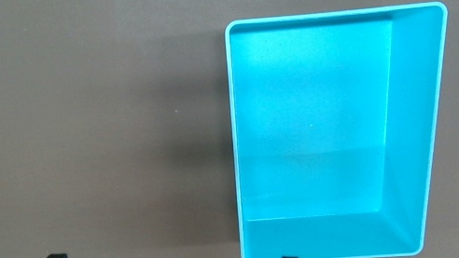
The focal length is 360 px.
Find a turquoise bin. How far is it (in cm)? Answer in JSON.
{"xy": [412, 124], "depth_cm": 46.0}
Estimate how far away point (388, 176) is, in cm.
53.5
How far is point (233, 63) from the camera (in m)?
0.505
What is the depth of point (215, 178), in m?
0.558
